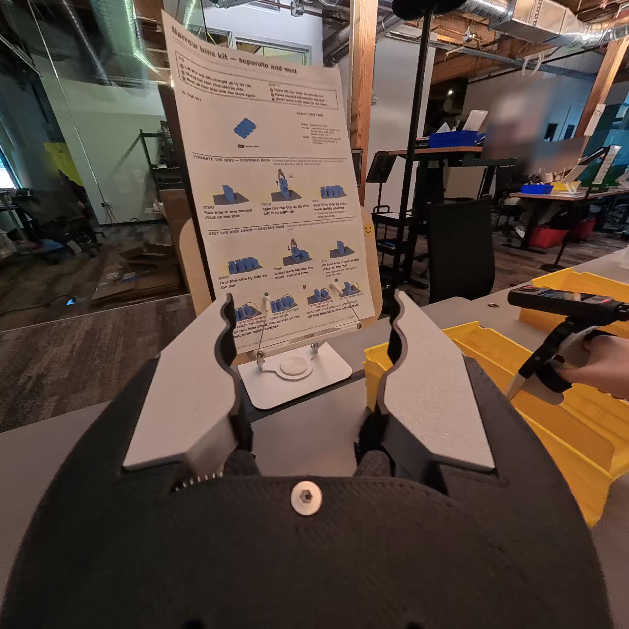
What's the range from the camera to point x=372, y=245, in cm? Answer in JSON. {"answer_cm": 51.0}
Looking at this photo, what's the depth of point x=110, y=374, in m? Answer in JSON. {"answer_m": 1.648}
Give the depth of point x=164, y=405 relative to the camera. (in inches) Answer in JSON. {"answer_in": 2.9}
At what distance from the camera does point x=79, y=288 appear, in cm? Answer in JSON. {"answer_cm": 289.5}
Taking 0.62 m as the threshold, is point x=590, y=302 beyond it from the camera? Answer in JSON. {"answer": false}
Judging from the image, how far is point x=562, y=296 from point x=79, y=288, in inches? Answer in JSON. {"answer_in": 152.6}
